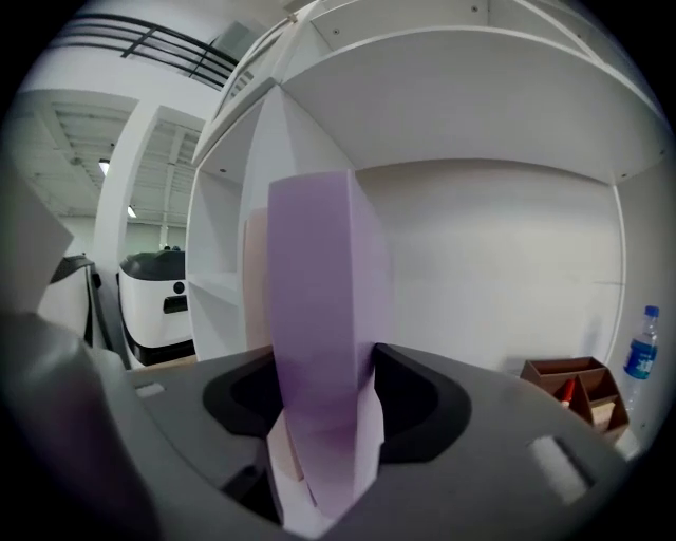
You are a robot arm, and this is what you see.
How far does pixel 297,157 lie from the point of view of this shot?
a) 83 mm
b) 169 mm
b) 169 mm
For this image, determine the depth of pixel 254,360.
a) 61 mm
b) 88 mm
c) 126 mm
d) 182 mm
a) 61 mm
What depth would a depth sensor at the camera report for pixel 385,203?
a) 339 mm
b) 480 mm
a) 339 mm
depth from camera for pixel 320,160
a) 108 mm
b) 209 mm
b) 209 mm
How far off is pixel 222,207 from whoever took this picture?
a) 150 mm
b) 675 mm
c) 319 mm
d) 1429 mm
c) 319 mm
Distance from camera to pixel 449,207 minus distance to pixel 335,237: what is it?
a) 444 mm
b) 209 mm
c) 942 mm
b) 209 mm
